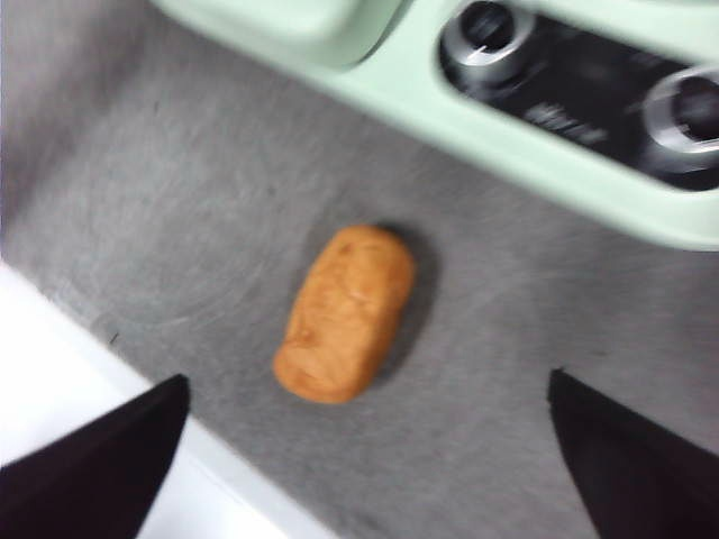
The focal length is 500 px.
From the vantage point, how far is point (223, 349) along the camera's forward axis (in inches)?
11.99

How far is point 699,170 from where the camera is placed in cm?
18.9

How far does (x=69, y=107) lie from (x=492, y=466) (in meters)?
0.37

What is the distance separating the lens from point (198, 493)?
0.30m

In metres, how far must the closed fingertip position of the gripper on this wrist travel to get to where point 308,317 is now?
0.12

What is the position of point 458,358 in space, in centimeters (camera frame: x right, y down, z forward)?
(4.7, 4.7, 26.3)

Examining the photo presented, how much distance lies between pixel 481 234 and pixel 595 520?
0.588 feet

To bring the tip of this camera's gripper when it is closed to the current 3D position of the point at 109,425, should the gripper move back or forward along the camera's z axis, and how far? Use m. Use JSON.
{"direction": "back", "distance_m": 0.028}

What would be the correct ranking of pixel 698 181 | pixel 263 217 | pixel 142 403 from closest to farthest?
pixel 142 403 < pixel 698 181 < pixel 263 217

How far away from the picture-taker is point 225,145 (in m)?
0.32

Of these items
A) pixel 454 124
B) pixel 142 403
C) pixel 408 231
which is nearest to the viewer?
pixel 142 403

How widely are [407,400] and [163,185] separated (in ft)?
0.69

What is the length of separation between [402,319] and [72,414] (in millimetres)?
231

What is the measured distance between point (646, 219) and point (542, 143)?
51 millimetres

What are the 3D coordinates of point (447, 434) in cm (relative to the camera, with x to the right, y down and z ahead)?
(4.0, 8.5, 25.9)

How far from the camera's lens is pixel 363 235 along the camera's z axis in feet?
0.82

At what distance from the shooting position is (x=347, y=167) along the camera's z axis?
0.971ft

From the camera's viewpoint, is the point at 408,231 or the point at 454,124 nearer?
the point at 454,124

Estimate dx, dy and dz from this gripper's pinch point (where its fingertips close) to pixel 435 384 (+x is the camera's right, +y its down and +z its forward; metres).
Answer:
(0.034, 0.031, 0.142)

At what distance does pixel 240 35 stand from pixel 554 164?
173 millimetres

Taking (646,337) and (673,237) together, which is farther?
(646,337)

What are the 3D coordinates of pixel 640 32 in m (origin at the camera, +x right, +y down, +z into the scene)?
(0.110, -0.095, 0.205)

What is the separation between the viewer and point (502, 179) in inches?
10.57

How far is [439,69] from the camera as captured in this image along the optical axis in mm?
228

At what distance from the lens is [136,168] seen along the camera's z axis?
34.2 cm

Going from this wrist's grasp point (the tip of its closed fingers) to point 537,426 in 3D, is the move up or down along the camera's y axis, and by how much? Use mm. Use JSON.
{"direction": "down", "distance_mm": 47}

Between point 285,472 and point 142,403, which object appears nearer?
point 142,403
